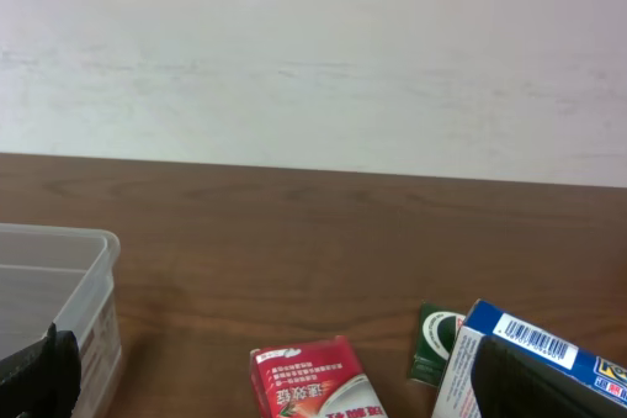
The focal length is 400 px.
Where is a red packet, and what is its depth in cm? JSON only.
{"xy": [320, 407], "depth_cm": 23.0}
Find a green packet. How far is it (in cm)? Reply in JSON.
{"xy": [441, 322], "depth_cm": 30.7}
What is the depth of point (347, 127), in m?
0.578
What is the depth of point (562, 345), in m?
0.190
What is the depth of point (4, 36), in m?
0.541
